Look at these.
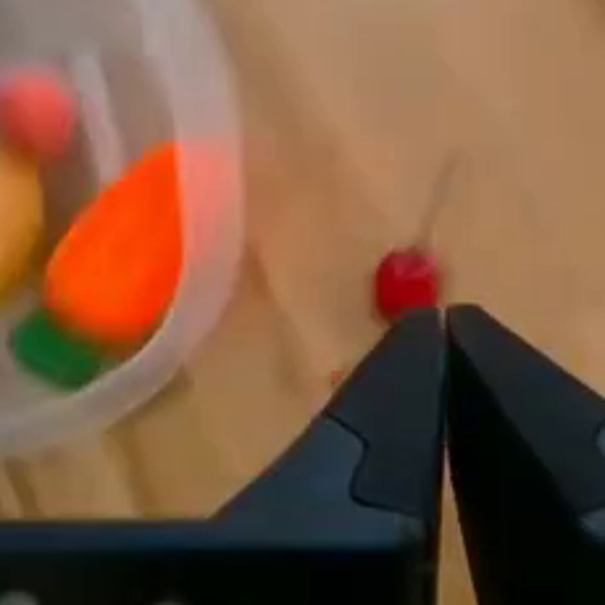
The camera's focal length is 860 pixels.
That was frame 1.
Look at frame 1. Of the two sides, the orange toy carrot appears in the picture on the left.
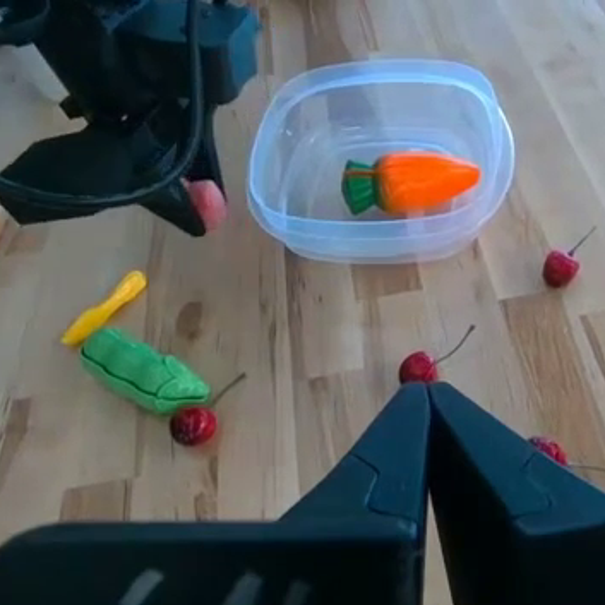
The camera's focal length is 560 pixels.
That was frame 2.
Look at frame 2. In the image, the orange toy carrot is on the right.
